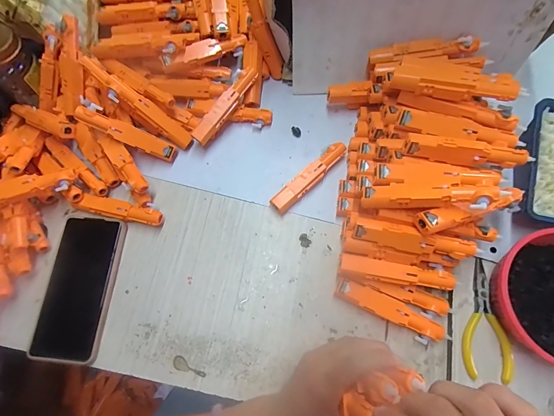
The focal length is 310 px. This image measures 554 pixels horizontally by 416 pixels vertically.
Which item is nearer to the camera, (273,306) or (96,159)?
(273,306)

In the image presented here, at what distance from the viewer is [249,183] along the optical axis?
0.42 metres

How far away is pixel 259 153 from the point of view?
432 mm

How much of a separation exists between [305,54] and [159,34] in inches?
7.74

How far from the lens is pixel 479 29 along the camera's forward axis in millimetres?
368

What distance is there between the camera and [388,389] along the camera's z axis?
9.17 inches

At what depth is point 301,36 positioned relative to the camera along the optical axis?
0.40m

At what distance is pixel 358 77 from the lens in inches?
16.88

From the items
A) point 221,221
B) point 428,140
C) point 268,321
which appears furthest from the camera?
point 221,221

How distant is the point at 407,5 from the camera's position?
0.36 metres

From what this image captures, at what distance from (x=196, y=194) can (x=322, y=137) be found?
0.19m

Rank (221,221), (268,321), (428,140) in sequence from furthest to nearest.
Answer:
(221,221)
(268,321)
(428,140)

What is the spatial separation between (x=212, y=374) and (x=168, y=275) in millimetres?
123

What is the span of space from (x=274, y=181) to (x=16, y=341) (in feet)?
1.17

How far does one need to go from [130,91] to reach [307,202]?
0.26 meters

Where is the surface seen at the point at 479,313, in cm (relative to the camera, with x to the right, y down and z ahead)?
(22.1, 11.5, 35.2)

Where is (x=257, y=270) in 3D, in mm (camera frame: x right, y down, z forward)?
(-25, 76, 381)

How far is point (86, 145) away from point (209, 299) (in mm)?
264

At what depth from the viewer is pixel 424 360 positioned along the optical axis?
353mm

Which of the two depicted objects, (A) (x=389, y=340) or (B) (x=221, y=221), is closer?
(A) (x=389, y=340)

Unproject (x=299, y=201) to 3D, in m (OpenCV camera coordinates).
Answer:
(0.029, -0.008, 0.407)

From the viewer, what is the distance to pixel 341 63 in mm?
422

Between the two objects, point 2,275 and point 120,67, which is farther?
point 120,67
